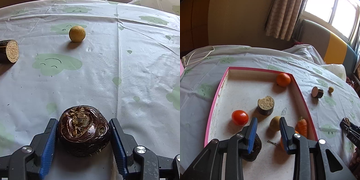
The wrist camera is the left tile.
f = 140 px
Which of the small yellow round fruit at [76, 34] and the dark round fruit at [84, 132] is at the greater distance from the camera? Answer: small yellow round fruit
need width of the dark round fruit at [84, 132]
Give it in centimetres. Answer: 3.9
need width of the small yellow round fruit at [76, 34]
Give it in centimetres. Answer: 2.6
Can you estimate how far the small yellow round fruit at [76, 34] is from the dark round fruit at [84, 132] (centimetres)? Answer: 15.2
